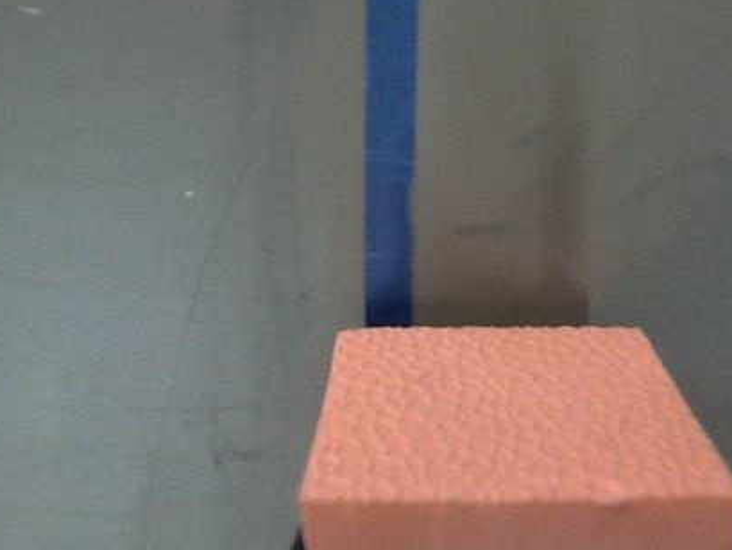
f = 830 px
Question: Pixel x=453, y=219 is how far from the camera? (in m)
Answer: Estimated at 0.164 metres.

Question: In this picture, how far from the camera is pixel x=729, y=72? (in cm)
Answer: 15.3 centimetres, roughly.

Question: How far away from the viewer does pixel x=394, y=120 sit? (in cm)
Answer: Close to 15.9 centimetres.

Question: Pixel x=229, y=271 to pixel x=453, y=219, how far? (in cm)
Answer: I get 4.6 centimetres.

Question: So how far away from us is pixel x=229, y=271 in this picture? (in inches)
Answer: The camera is 6.7 inches from pixel x=229, y=271.

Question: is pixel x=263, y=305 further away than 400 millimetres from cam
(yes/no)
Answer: No

